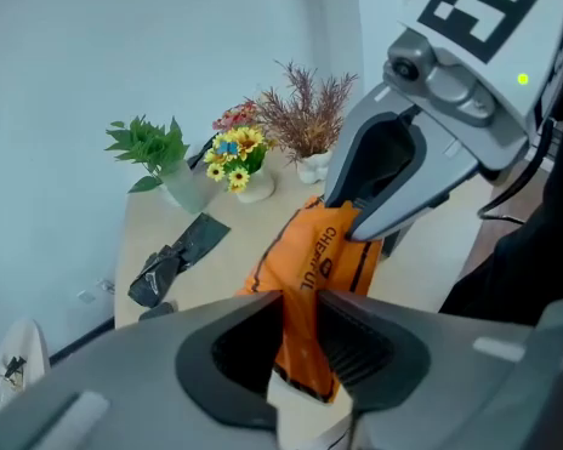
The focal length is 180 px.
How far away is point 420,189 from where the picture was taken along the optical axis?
0.08 metres

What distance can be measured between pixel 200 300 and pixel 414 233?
0.41 m

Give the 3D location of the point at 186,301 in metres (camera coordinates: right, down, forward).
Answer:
(-0.176, 0.143, 0.315)

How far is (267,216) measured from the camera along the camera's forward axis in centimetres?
41.9

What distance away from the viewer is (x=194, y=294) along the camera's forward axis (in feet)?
1.06

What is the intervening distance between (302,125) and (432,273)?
37.6 centimetres

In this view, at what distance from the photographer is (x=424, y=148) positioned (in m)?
0.08

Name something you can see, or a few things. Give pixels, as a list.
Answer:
- orange film [306,260]

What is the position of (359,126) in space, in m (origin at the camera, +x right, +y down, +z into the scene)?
(0.058, -0.073, 0.117)

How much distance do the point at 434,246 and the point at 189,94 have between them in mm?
990

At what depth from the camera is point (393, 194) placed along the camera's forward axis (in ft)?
0.32

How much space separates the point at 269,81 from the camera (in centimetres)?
77.2

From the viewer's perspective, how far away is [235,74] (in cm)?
68.0

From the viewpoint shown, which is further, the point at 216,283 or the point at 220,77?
the point at 220,77

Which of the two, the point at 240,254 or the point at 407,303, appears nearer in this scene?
the point at 407,303

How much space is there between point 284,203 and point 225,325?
1.241ft

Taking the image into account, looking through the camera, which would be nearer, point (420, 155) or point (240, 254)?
point (420, 155)

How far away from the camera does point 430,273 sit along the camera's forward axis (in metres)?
0.25
